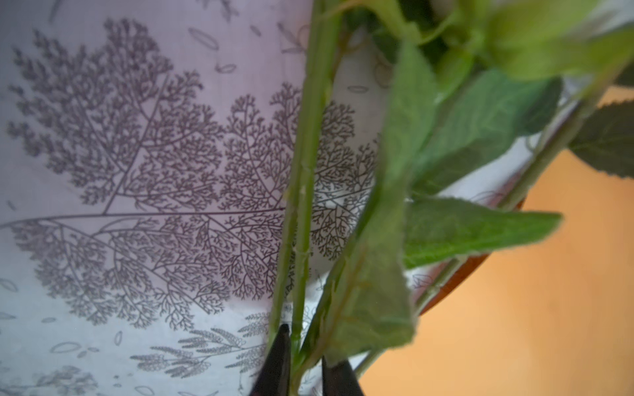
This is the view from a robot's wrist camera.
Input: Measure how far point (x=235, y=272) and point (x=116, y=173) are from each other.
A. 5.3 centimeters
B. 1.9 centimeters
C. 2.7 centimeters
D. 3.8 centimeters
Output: A
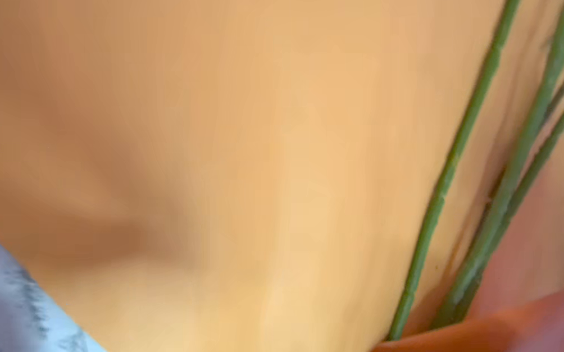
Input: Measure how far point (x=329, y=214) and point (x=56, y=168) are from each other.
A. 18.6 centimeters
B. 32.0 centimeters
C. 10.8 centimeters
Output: C
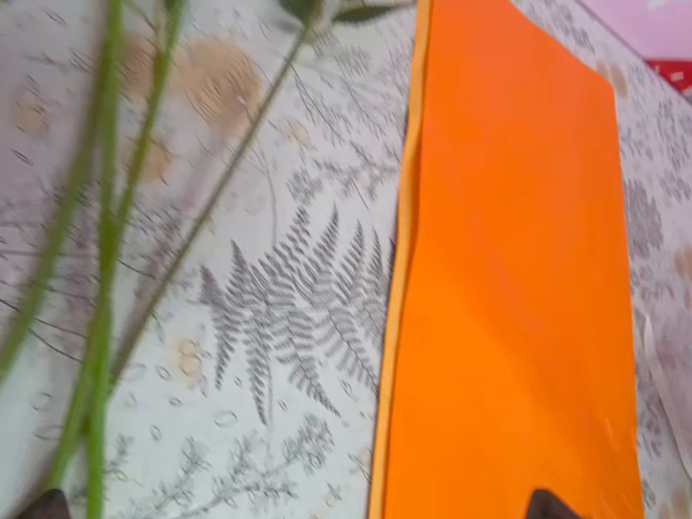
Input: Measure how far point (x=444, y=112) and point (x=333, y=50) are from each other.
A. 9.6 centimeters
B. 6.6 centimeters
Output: A
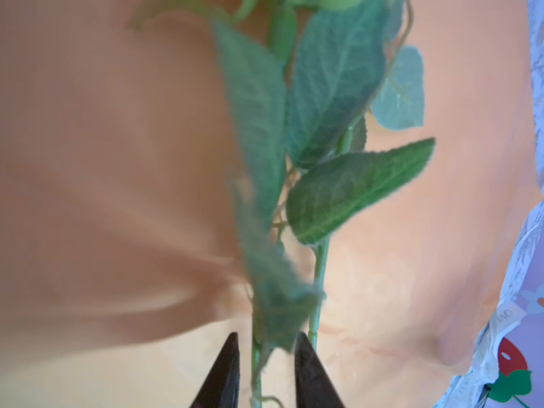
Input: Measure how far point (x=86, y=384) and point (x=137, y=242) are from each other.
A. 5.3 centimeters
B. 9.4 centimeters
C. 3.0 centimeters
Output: A
